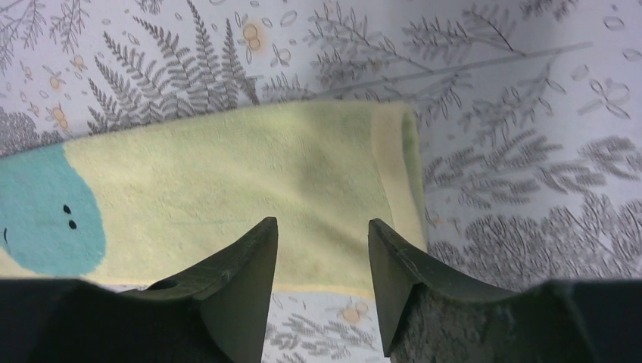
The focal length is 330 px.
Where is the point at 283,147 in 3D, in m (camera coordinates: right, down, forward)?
(-0.023, -0.022, 0.188)

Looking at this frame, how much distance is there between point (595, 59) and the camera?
0.140 metres

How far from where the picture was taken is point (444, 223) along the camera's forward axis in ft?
0.603

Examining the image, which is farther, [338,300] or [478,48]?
[338,300]

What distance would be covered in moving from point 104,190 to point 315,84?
7.52 inches

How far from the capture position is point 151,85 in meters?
0.219

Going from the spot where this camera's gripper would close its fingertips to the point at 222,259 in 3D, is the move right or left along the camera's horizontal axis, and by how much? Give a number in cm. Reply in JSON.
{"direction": "left", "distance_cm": 2.8}

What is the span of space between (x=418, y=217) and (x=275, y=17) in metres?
0.135

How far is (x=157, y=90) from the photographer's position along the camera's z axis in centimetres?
21.8

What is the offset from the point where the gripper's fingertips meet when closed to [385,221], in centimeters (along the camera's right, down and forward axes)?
(3.6, 0.3, 3.8)

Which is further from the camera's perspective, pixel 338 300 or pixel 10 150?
pixel 10 150

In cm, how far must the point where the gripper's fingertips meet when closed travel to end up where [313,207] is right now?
4.9

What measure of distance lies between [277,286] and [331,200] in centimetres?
8.4

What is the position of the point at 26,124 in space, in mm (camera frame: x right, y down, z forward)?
(-248, -51, 270)

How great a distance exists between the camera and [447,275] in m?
0.082

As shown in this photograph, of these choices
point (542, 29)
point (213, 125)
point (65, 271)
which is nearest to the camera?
point (542, 29)

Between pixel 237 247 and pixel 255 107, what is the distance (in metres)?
0.108

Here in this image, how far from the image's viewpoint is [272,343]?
25.8 centimetres

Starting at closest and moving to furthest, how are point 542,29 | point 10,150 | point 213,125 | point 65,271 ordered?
1. point 542,29
2. point 213,125
3. point 10,150
4. point 65,271

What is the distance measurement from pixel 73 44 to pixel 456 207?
0.276 metres

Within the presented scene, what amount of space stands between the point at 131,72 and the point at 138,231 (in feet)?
0.402

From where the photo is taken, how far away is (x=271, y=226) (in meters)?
0.131

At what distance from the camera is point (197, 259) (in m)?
0.254

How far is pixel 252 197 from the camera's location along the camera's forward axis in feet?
0.702

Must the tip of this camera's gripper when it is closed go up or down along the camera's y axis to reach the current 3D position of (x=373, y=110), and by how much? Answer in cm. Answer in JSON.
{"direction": "up", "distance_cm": 5.6}

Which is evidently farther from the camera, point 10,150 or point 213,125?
point 10,150

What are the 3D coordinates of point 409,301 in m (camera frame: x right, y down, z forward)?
(0.020, 0.027, 0.076)
